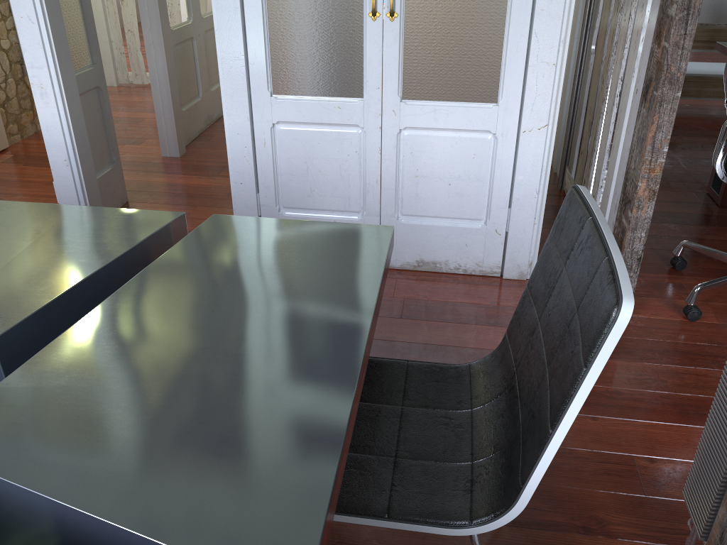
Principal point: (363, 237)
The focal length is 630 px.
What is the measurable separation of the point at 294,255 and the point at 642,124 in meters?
1.33

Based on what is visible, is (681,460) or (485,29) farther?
(485,29)

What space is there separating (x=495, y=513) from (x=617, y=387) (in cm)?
119

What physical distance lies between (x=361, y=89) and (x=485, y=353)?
3.53ft

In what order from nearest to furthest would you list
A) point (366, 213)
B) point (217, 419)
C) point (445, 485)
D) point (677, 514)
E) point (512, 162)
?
point (217, 419) < point (445, 485) < point (677, 514) < point (512, 162) < point (366, 213)

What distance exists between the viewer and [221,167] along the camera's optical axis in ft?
12.4

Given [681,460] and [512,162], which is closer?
[681,460]

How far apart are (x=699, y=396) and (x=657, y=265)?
2.81 feet

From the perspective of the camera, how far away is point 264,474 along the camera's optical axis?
89cm

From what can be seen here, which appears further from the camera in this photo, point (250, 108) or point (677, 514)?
point (250, 108)

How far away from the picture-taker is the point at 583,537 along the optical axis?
155 cm

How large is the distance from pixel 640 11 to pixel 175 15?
13.3ft

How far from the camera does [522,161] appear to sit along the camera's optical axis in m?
2.39

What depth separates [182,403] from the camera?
1.02 m

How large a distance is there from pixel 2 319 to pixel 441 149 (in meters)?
1.65

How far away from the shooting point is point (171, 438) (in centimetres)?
95

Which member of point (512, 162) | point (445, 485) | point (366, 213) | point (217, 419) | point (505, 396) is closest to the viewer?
point (217, 419)

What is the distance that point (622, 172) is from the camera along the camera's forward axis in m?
2.33

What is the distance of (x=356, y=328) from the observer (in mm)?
1201

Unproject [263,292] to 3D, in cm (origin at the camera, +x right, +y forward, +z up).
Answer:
(-21, 131, -12)

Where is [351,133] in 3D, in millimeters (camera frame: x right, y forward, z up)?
(-49, 2462, 409)

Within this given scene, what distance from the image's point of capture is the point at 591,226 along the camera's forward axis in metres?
1.03

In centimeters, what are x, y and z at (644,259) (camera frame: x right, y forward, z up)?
(124, 278, -10)
